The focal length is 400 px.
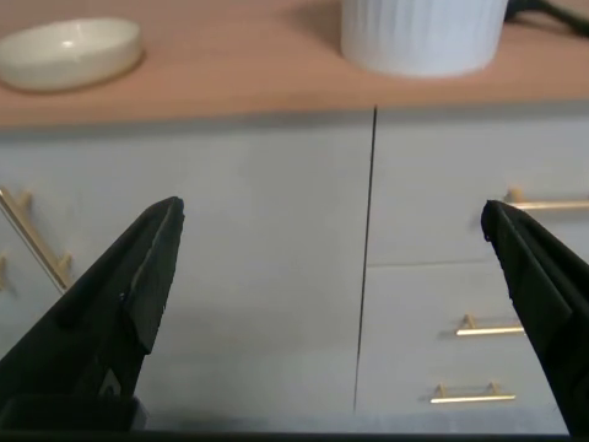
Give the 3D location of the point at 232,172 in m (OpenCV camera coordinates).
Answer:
(-0.058, -0.046, 0.385)

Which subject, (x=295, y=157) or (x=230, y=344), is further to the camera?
(x=230, y=344)

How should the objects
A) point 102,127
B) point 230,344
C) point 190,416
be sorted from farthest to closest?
point 190,416
point 230,344
point 102,127

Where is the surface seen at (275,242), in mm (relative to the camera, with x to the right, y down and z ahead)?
(-21, 24, 450)

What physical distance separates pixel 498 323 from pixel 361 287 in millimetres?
227

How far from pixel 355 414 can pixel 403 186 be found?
0.552 m

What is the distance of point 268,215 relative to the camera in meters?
0.423

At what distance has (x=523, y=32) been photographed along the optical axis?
398 millimetres

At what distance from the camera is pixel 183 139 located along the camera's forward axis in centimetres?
36.0

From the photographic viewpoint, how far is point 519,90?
0.317 metres

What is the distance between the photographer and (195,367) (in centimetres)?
64.7

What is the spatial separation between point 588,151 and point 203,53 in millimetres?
386

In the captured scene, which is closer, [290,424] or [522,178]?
[522,178]

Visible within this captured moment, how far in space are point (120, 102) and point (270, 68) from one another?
0.419ft

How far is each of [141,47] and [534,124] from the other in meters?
0.365

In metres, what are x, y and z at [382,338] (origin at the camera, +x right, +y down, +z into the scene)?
(0.128, 0.170, 0.580)

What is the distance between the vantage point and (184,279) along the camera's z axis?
1.623 ft

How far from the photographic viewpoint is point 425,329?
22.39 inches

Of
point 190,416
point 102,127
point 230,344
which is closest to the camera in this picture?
point 102,127

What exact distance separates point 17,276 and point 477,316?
59.8cm

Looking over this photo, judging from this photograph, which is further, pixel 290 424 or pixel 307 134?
pixel 290 424

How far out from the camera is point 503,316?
0.555 meters

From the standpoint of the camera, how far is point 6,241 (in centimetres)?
45.2
